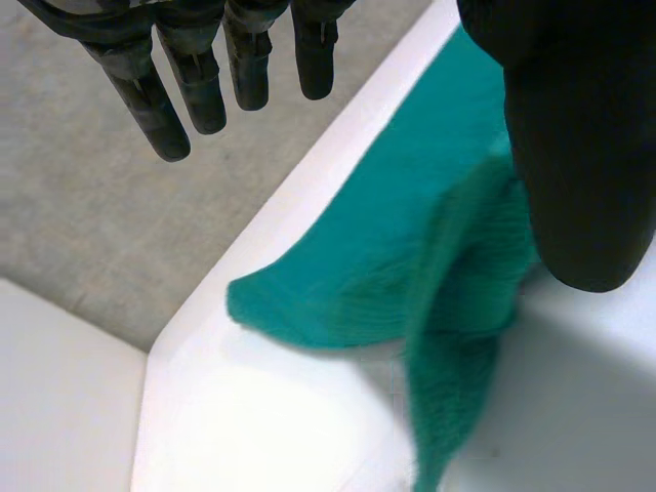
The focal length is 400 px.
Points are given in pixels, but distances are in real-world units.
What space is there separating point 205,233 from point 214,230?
16 millimetres

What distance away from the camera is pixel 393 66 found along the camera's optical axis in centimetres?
65.3

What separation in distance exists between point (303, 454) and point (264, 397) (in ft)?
0.27

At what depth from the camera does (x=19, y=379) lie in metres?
0.46

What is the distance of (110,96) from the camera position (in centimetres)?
59.1

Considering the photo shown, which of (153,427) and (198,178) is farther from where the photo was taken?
(198,178)

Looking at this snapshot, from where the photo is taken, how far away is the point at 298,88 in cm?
68.0

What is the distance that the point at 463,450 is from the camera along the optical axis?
7.03 inches

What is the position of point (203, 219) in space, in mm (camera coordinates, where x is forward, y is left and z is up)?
(684, 214, 50)

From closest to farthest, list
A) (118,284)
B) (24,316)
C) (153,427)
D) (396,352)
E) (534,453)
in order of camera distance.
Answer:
(534,453) → (396,352) → (153,427) → (24,316) → (118,284)

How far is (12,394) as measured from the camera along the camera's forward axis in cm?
44.0

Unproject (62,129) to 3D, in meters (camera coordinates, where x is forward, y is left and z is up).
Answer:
(0.582, 0.390, 0.175)

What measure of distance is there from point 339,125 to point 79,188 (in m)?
0.42

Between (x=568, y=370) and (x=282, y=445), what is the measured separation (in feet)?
0.62

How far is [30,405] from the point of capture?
0.44 m

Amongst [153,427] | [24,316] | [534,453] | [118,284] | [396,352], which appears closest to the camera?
[534,453]

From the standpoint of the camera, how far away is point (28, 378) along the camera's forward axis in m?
0.47

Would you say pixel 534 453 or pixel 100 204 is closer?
pixel 534 453

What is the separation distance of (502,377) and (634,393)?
0.167ft

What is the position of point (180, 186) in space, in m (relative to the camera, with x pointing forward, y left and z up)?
(0.658, 0.243, 0.104)

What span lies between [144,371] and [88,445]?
0.655ft

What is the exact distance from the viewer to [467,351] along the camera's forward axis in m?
0.20

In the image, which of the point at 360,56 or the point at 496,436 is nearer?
the point at 496,436
